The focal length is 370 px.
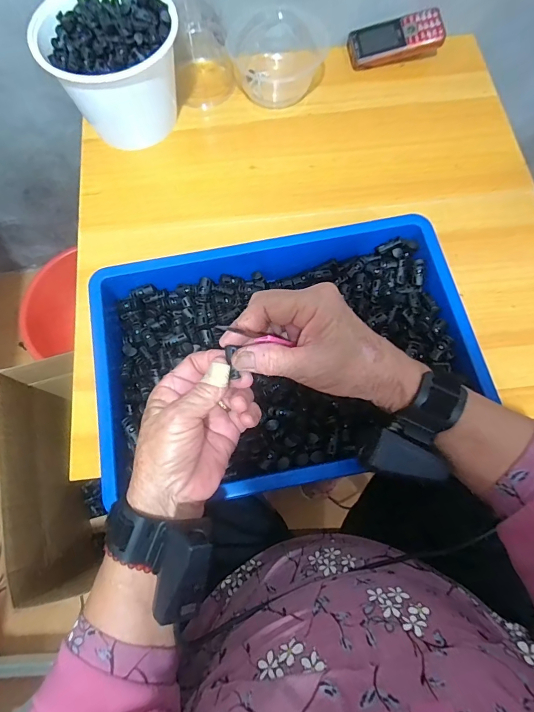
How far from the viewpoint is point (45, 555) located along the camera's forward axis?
61.4cm

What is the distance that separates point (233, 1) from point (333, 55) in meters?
0.163

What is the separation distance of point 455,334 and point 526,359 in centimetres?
13.4

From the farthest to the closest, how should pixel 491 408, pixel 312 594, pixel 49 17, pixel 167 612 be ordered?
pixel 49 17 → pixel 312 594 → pixel 491 408 → pixel 167 612

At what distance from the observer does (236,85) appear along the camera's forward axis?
1.785 ft

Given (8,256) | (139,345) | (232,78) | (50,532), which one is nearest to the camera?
(139,345)

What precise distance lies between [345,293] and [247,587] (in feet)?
1.113

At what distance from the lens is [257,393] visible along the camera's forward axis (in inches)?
14.07

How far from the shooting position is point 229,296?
0.402 metres

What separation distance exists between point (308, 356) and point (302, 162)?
0.364m

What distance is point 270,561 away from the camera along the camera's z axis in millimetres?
416

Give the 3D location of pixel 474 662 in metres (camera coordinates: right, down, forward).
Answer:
(0.140, 0.208, 0.254)

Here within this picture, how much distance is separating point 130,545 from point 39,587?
0.485m

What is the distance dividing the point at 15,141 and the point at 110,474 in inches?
25.80

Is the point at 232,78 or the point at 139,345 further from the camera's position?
the point at 232,78

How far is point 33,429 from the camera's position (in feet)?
2.235

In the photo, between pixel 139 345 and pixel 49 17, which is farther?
pixel 49 17

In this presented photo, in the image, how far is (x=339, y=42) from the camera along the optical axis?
1.846ft

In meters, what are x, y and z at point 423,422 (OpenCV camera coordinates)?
(0.119, 0.051, 0.285)

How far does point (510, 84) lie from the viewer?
0.730m

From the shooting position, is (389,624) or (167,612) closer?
(167,612)

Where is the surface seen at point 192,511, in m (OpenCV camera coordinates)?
(-0.059, 0.121, 0.282)

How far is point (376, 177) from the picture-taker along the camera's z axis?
0.502 m
